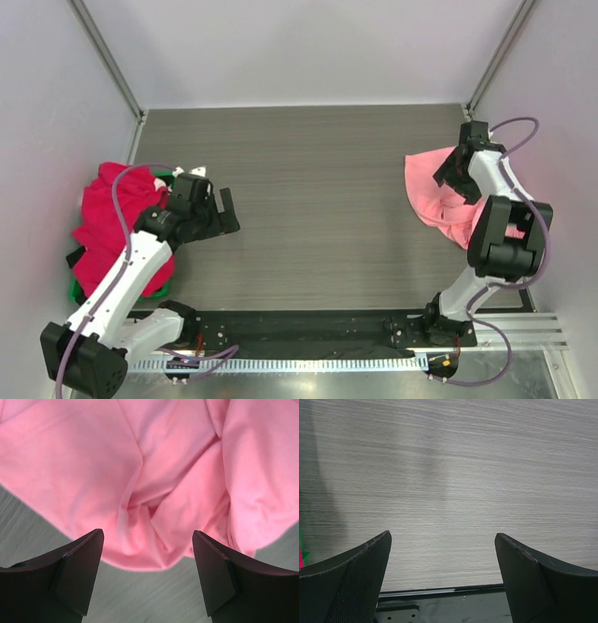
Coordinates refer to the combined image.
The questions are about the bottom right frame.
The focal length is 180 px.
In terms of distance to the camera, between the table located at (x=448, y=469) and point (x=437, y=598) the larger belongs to point (x=437, y=598).
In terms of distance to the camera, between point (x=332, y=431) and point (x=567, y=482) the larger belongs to point (x=567, y=482).
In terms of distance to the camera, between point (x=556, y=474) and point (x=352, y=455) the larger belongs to point (x=556, y=474).
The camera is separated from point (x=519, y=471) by 12 in.
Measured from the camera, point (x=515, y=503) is 12 in away.
